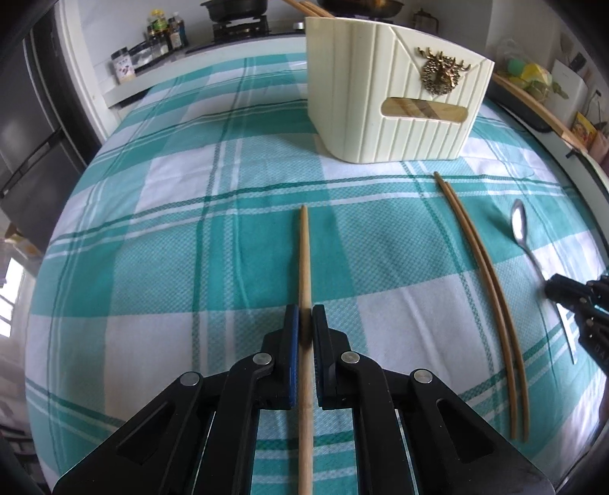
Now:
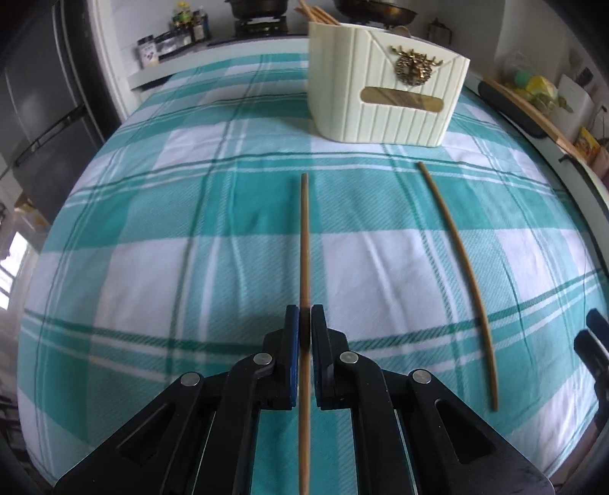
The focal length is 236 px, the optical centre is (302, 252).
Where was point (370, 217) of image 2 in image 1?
[407, 267]
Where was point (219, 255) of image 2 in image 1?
[236, 336]
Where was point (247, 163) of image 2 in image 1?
[249, 201]
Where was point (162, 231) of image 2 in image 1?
[159, 302]
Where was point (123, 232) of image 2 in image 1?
[111, 301]
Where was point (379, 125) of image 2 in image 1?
[400, 142]
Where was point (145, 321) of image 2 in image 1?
hidden
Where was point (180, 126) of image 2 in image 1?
[162, 151]
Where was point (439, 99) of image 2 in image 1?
[464, 108]
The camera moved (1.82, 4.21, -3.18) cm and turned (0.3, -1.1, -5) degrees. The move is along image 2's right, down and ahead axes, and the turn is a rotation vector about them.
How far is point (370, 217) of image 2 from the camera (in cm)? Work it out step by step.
Match in image 1: (407, 267)
Lens distortion: too large to triangulate
Estimated depth ≈ 17.2 cm
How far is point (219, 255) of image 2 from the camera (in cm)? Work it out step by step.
Match in image 1: (236, 336)
Lens distortion: too large to triangulate
Estimated depth ≈ 15.5 cm
